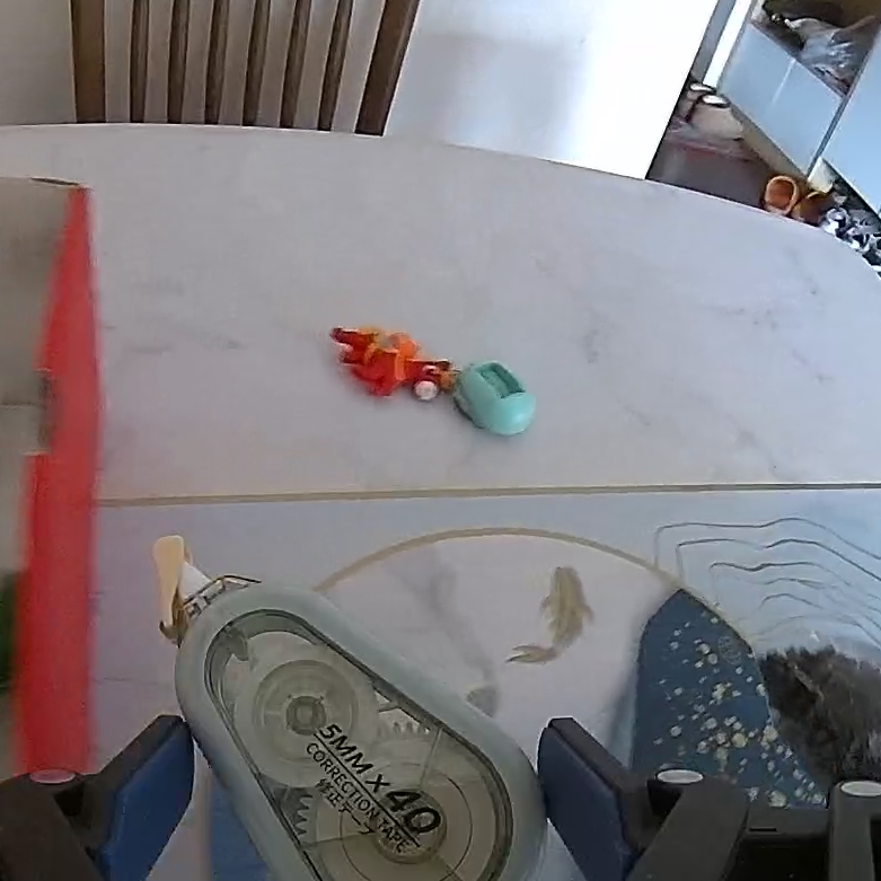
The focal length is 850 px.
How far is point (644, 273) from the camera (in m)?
0.490
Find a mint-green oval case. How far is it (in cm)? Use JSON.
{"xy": [494, 398], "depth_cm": 36.3}
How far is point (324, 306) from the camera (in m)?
0.412
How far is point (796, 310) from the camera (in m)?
0.509
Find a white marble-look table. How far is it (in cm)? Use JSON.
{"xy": [601, 255], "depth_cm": 49.2}
